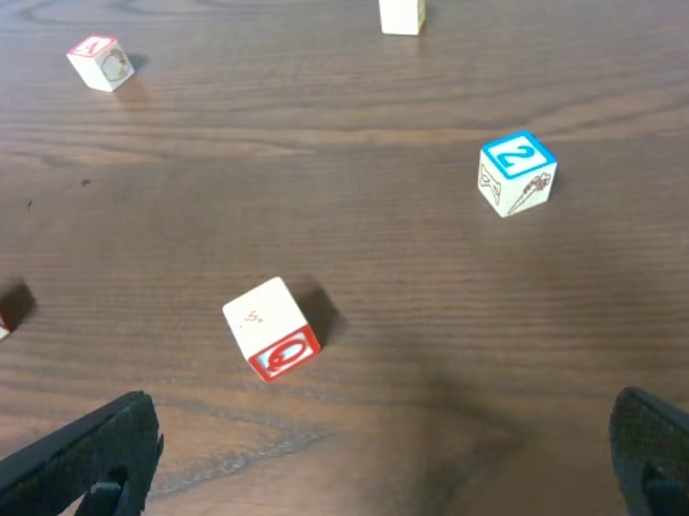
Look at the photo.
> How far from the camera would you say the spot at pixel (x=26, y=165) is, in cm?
Approximately 35.3 centimeters.
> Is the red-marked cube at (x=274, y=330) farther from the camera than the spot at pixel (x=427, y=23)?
no
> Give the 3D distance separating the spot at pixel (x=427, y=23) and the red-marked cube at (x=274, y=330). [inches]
Close to 12.0 inches.
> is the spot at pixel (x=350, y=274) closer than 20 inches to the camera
yes
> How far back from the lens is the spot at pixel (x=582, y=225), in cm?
Estimated at 24.1 centimeters.
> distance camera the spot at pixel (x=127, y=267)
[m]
Roughly 0.279 meters from the viewpoint.
